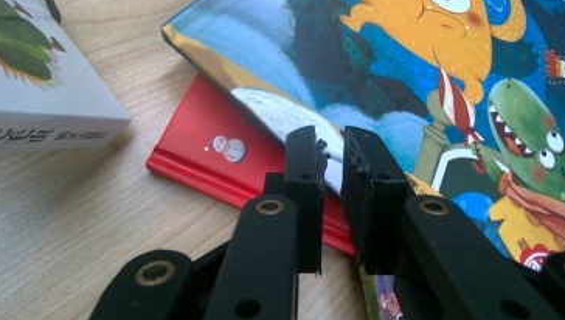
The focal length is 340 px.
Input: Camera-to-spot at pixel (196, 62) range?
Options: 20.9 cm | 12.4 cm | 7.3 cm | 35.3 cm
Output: 12.4 cm
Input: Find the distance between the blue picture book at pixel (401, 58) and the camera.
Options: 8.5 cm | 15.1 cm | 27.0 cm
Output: 15.1 cm
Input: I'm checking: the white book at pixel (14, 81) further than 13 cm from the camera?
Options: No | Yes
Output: No
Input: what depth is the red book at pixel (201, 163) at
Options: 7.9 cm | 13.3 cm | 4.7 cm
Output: 13.3 cm
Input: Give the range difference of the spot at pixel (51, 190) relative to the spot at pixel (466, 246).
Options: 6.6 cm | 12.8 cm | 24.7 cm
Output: 6.6 cm
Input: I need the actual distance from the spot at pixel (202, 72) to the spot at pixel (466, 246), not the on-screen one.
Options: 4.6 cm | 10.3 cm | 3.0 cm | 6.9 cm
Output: 10.3 cm
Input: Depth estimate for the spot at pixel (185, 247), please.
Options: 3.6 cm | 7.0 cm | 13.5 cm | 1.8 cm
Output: 13.5 cm
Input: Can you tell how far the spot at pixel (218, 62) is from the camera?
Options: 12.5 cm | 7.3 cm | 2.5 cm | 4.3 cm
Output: 12.5 cm
